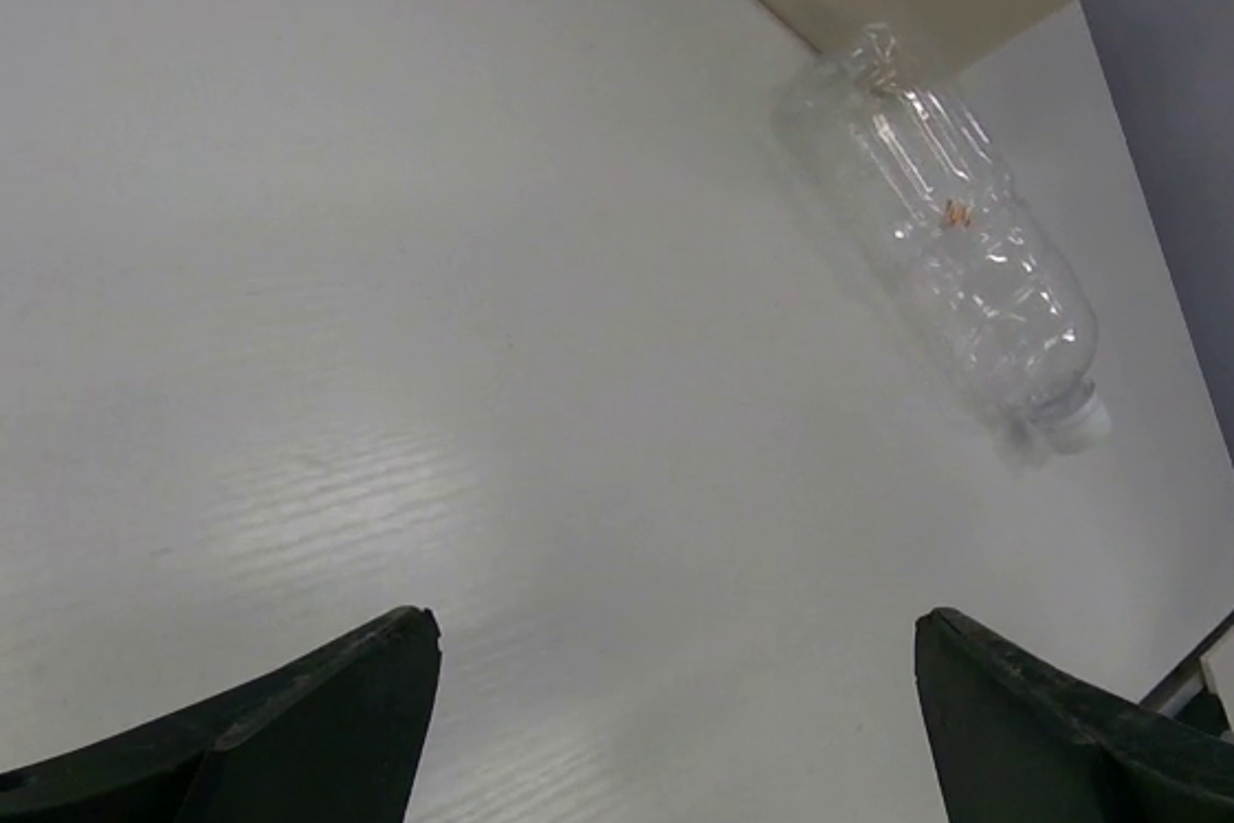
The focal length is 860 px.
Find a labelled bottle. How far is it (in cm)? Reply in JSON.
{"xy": [883, 133], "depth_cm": 38.3}
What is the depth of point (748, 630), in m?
0.301
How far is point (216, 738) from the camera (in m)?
0.089
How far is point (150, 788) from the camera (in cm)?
7.5
